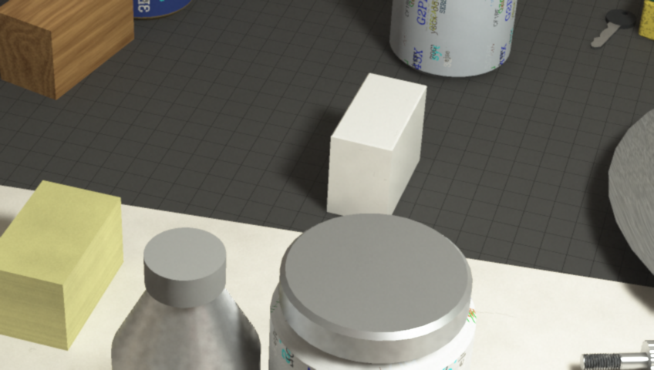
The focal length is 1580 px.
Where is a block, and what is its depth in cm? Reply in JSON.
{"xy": [58, 263], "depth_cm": 73.9}
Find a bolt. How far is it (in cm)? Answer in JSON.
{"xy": [621, 359], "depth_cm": 74.5}
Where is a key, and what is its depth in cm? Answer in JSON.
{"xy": [614, 25], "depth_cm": 100.5}
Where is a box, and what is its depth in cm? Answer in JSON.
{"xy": [375, 146], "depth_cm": 80.9}
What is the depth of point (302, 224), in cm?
83.6
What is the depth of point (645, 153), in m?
0.867
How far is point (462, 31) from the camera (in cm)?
92.5
